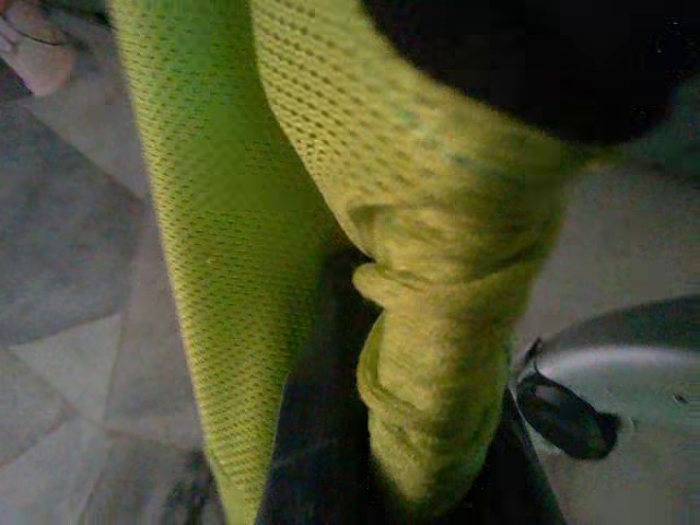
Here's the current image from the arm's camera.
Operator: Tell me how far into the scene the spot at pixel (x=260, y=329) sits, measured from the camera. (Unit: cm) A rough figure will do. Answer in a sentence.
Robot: Its depth is about 9 centimetres.
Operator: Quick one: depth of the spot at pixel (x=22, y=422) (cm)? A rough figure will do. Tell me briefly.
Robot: Close to 63 centimetres.
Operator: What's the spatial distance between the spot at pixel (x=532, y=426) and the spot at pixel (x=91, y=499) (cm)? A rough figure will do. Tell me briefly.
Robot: roughly 59 centimetres
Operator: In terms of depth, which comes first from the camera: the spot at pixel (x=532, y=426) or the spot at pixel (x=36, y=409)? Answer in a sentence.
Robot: Pretty sure it's the spot at pixel (x=532, y=426).
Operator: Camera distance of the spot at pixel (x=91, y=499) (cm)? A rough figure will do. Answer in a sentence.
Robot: That's 61 centimetres.
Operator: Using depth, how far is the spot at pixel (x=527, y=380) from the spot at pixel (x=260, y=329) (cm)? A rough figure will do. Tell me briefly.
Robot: Estimated: 35 centimetres.
